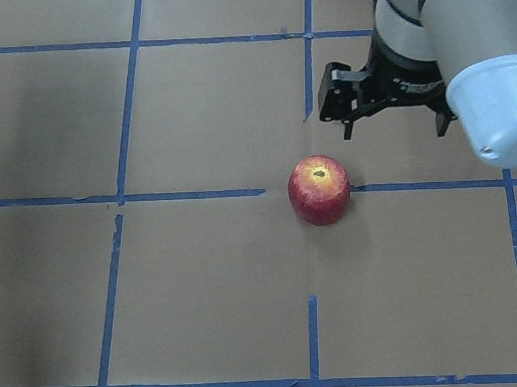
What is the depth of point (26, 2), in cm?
103.7
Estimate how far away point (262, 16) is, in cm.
99.9
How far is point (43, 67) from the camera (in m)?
0.99
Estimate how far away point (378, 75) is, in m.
0.57
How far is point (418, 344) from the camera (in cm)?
79.7
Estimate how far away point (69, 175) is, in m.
0.91
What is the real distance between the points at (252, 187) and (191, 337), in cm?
20.2
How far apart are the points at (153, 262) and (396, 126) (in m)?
0.35
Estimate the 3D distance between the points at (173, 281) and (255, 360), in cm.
13.8
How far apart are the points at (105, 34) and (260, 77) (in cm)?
23.7
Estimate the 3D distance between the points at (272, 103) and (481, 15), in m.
0.57
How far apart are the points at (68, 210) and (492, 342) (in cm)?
54.0
